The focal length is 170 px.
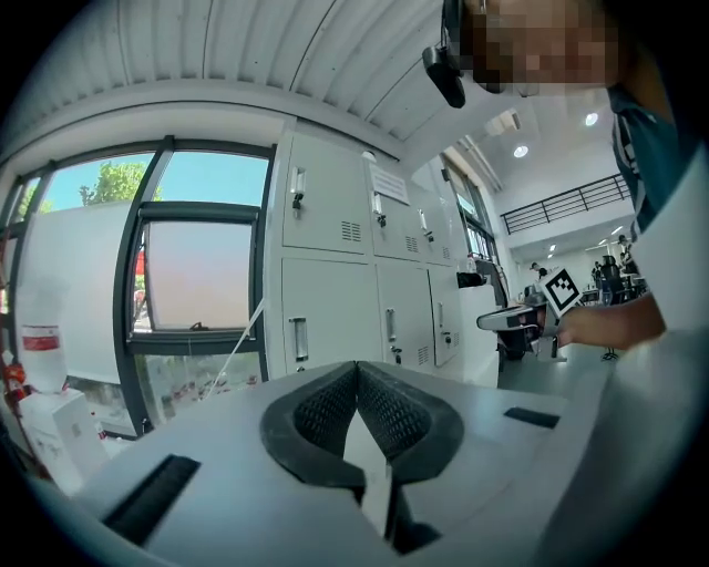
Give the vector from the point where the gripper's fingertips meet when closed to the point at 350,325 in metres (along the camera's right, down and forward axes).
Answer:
(-0.020, 0.068, 0.362)

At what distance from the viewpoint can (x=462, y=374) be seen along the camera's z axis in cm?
78.6

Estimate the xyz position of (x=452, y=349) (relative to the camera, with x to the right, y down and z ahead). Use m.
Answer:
(0.487, 0.332, 0.736)

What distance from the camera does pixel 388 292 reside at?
1.857 ft

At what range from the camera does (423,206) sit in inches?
31.52

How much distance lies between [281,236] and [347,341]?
337 mm

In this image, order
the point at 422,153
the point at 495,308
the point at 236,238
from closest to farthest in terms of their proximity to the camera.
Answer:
the point at 236,238 → the point at 495,308 → the point at 422,153

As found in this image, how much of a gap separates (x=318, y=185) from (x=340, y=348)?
50.2 centimetres

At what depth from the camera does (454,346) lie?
2.468 feet

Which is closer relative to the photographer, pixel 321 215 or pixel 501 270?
pixel 321 215

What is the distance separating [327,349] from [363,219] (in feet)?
1.421

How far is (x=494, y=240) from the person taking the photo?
14.822ft

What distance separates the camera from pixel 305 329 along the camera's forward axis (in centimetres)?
40.4

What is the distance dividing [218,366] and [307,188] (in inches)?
42.79

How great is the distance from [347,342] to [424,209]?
2.478ft

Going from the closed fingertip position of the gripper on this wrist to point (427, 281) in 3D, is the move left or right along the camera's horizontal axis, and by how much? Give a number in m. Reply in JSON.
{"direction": "right", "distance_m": 0.308}

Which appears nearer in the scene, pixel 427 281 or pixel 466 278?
pixel 427 281

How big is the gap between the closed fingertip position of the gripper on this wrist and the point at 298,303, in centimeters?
33.1

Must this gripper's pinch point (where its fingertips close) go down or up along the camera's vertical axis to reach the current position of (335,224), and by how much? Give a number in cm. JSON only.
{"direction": "up", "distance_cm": 23.4}

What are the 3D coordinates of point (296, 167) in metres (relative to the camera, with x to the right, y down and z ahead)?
(-0.185, -0.365, 0.453)

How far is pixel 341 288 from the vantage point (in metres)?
0.476

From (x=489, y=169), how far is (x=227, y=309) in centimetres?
733.4

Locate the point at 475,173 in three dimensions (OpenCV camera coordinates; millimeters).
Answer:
(3830, -3485, 4067)

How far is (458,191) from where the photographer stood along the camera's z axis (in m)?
3.518

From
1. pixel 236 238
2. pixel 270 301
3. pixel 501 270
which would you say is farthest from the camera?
pixel 501 270

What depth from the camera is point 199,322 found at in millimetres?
836

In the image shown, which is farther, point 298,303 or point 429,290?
point 429,290
